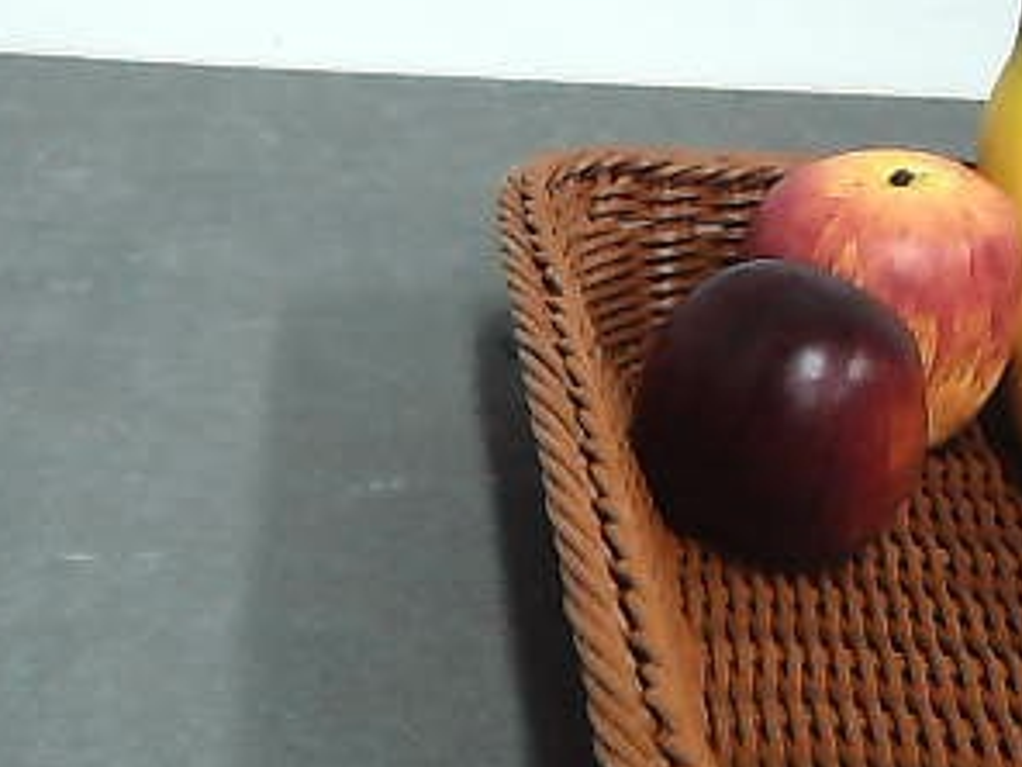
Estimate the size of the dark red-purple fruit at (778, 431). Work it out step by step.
Real size ≈ 6.4 cm
Opposite edges: (741, 555), (826, 274)
Size in the image = √((826 - 741)² + (555 - 274)²) = 294 px
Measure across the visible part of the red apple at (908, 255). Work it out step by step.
Real size ≈ 6.5 cm
Opposite edges: (817, 161), (1006, 357)
Size in the image = √((1006 - 817)² + (357 - 161)²) = 272 px
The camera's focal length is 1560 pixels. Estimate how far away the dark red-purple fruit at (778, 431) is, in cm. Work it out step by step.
Distance = focal length · real size / size in the image = 1560 · 6.4 / 294 = 34.0 cm
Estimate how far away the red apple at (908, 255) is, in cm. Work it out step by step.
Distance = focal length · real size / size in the image = 1560 · 6.5 / 272 = 37.3 cm
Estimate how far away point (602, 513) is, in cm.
27.4
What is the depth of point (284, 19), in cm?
67.9
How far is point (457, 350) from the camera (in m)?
0.464
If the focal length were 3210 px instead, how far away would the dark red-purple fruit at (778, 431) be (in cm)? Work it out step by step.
Distance = focal length · real size / size in the image = 3210 · 6.4 / 294 = 69.9 cm
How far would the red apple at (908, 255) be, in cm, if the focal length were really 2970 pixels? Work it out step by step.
Distance = focal length · real size / size in the image = 2970 · 6.5 / 272 = 71.0 cm
